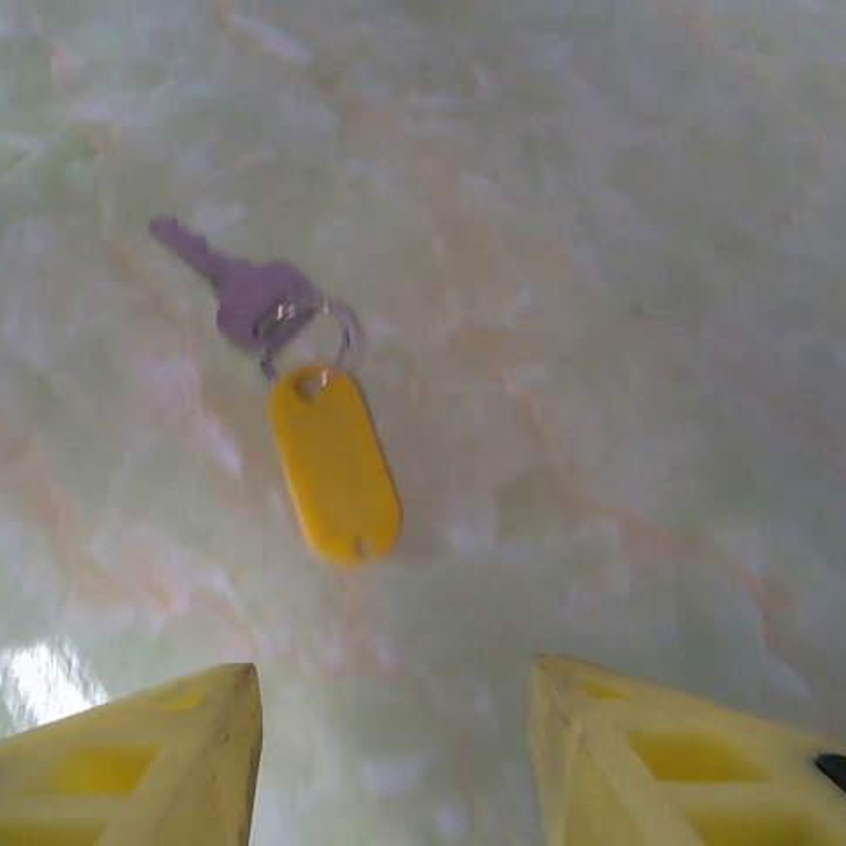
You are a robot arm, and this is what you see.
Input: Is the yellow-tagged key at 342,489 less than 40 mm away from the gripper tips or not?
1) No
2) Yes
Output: 1
